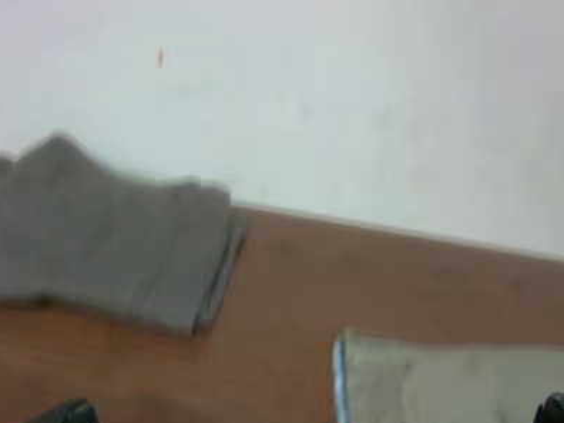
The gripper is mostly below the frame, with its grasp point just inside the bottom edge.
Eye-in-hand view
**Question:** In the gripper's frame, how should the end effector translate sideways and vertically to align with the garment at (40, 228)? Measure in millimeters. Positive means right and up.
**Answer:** [-260, -93]

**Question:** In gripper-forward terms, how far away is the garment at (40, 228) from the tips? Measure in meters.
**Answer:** 0.326

